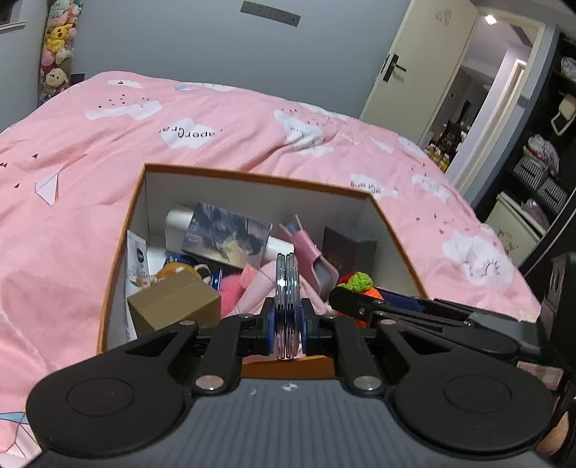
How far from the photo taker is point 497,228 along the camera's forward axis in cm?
170.6

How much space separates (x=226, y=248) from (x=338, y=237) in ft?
0.465

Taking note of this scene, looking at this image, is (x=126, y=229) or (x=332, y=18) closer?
(x=126, y=229)

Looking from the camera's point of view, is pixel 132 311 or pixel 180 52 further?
pixel 180 52

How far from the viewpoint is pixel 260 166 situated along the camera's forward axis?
1.814 feet

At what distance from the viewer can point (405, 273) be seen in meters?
0.293

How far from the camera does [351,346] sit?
0.079 metres

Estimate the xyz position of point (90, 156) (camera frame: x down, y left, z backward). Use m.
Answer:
(-0.156, 0.369, -0.379)

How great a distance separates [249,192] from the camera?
1.047 ft

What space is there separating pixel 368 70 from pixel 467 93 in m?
3.991

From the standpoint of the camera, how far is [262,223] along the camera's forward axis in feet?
0.971

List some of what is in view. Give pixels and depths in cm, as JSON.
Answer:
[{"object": "door", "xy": [407, 68], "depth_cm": 174.0}, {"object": "brown carton", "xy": [176, 302], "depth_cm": 17.3}, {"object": "dark box", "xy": [347, 248], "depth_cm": 32.3}, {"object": "open orange box", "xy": [252, 177], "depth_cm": 30.8}, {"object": "pink duvet", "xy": [216, 130], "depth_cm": 54.5}, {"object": "picture-printed box", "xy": [227, 239], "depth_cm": 28.4}]

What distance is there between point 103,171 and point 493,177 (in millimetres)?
2382

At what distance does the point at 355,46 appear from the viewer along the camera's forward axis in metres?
1.654

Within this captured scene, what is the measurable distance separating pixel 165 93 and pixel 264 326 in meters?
0.936

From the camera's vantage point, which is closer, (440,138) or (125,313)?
(125,313)

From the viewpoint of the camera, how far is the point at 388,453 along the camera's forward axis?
0.120 feet

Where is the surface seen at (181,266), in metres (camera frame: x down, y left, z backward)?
(0.027, 0.109, -0.255)
